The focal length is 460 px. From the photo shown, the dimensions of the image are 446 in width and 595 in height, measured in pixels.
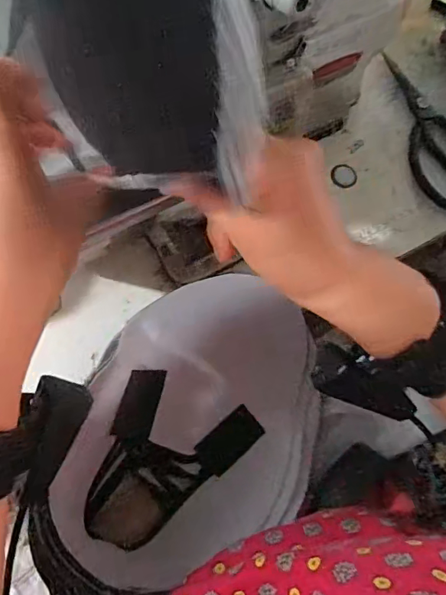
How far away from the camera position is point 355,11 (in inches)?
13.10

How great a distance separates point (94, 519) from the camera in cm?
37.6

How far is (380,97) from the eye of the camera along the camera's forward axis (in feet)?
1.567

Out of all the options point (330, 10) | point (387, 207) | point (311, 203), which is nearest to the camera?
point (311, 203)

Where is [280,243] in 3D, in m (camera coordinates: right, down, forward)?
(0.032, -0.033, 0.272)

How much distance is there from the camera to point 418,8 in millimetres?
480

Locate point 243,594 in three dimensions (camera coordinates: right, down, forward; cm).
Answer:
(1.0, 16.9, 27.9)

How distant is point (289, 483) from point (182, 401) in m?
0.118

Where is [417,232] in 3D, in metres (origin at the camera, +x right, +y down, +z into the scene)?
(0.180, -0.064, 0.448)

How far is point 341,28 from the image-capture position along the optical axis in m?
0.339

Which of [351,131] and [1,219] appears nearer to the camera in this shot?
[1,219]

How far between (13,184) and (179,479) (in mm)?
291

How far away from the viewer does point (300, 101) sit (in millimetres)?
366

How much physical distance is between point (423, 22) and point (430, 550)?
0.498m

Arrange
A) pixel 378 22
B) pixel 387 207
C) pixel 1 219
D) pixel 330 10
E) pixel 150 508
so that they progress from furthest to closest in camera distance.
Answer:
1. pixel 387 207
2. pixel 150 508
3. pixel 378 22
4. pixel 330 10
5. pixel 1 219

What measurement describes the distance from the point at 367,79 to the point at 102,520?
484 millimetres

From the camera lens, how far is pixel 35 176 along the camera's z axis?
0.737 feet

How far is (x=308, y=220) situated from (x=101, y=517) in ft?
0.954

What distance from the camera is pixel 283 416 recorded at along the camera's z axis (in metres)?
0.418

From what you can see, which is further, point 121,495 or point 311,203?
point 121,495

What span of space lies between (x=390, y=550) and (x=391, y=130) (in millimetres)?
379

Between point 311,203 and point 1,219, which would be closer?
point 1,219

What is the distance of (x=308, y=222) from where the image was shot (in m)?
0.260
